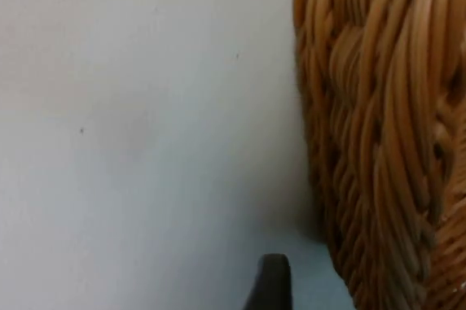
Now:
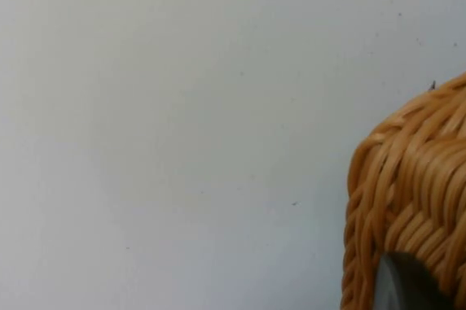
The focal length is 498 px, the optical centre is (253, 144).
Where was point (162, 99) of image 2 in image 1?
out of view
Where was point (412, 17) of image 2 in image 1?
out of view
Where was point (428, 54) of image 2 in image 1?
out of view
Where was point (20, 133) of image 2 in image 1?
out of view
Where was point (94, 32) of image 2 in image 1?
out of view
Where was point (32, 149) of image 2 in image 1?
out of view
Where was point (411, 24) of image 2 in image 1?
out of view
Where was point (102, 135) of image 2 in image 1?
out of view
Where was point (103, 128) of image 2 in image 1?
out of view
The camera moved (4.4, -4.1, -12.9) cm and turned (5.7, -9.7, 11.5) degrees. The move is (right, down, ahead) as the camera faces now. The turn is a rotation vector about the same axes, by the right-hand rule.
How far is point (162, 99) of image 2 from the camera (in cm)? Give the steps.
Same point in image 1: out of view, so can't triangulate
Depth by eye ≈ 24.2 cm
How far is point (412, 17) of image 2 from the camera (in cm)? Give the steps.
Same point in image 1: out of view, so can't triangulate
Depth by eye ≈ 30.7 cm
